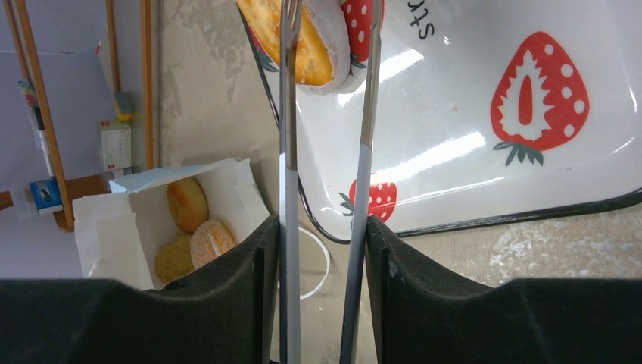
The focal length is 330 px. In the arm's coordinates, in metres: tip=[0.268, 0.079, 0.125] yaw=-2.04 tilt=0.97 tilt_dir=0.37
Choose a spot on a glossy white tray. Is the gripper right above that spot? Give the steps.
Glossy white tray: at (509, 145)
Where the gripper would land: (444, 176)
Error right in the image ~ 0.036 m
Error up in the image ~ 0.026 m
Image right, in the arm's axes = (cos(yaw), sin(yaw)) = (cos(-2.04), sin(-2.04)) = (-0.452, -0.892)
Image up, in the arm's axes = (-sin(yaw), cos(yaw)) = (0.892, -0.452)
Move = error right * image right + error up * image up = 0.036 * (-0.452, -0.892) + 0.026 * (0.892, -0.452) = (0.007, -0.044) m
Target = tip + move = (0.268, 0.079) + (0.007, -0.044) = (0.275, 0.035) m
Length of the move = sqrt(0.007**2 + (-0.044)**2) = 0.045 m
Lined up (within 0.02 m)? 0.045 >= 0.02, so no
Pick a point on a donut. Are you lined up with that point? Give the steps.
Donut: at (185, 196)
Where the gripper would land: (444, 176)
Error right in the image ~ -0.390 m
Error up in the image ~ -0.104 m
Image right, in the arm's axes = (cos(yaw), sin(yaw)) = (cos(-2.04), sin(-2.04)) = (-0.452, -0.892)
Image up, in the arm's axes = (-sin(yaw), cos(yaw)) = (0.892, -0.452)
Move = error right * image right + error up * image up = -0.390 * (-0.452, -0.892) + (-0.104) * (0.892, -0.452) = (0.084, 0.395) m
Target = tip + move = (0.268, 0.079) + (0.084, 0.395) = (0.352, 0.474) m
Length of the move = sqrt(0.084**2 + 0.395**2) = 0.404 m
Lined up (within 0.02 m)? 0.404 >= 0.02, so no
